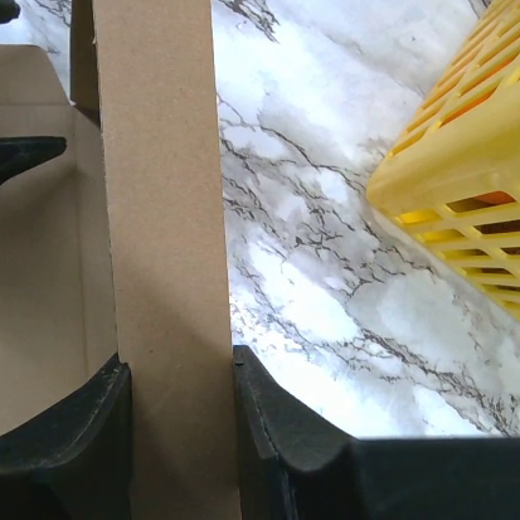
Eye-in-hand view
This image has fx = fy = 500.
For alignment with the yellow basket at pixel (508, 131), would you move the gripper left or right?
right
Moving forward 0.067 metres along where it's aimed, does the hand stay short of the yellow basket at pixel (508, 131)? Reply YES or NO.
NO
